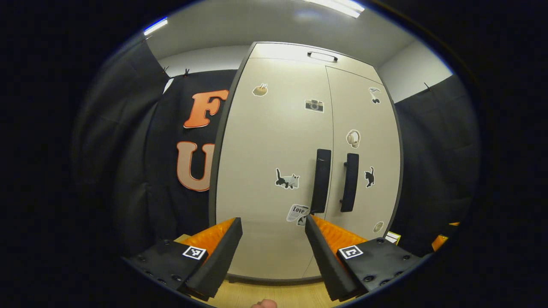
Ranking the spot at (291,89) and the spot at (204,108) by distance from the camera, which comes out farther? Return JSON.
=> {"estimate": "spot at (204,108)"}
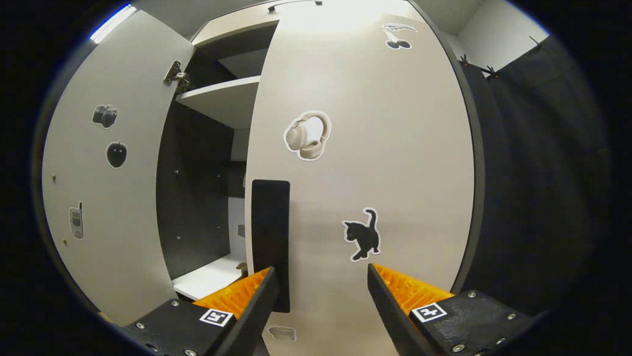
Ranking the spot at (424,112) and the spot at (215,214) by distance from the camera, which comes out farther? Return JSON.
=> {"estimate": "spot at (215,214)"}
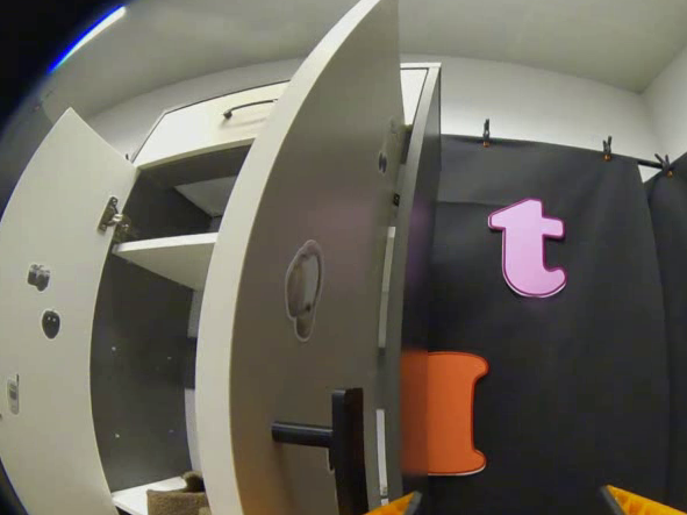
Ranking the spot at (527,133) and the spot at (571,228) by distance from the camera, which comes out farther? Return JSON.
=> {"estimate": "spot at (527,133)"}
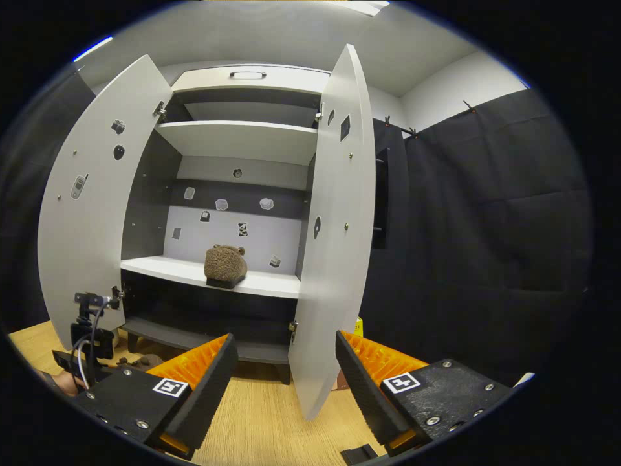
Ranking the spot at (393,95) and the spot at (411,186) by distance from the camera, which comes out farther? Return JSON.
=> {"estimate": "spot at (393,95)"}
